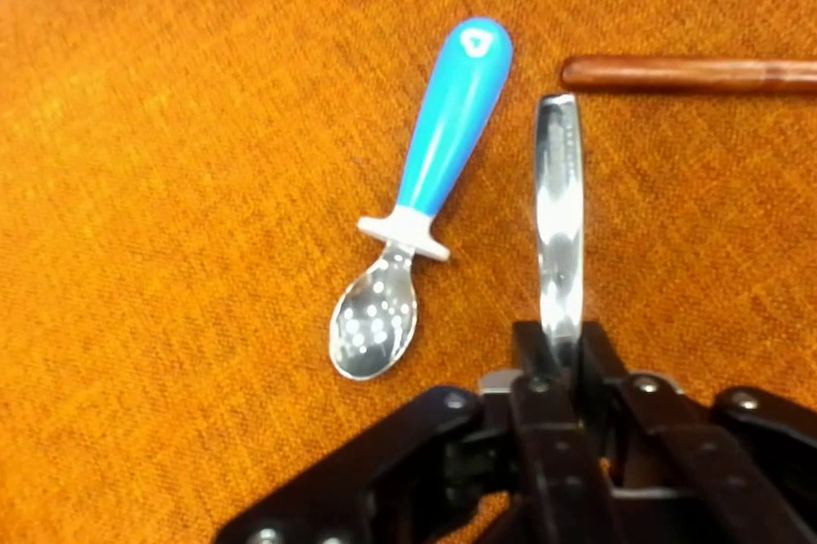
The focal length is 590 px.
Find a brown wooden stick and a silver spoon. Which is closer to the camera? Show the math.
Brown wooden stick: at (769, 76), depth ≈ 18.4 cm
Silver spoon: at (560, 216), depth ≈ 15.4 cm
Compare the depths: 15.4 < 18.4
Closer: silver spoon
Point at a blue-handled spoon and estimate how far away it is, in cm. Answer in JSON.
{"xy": [455, 120], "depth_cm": 19.1}
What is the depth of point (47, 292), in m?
0.225
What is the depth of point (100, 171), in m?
0.227
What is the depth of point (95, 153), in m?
0.228
